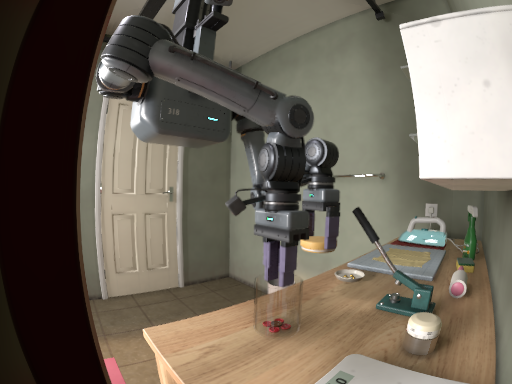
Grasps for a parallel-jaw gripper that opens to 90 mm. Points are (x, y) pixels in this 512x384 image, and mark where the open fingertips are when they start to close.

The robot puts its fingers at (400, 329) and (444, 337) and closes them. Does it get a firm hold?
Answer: Yes

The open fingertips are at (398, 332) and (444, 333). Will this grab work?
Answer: Yes

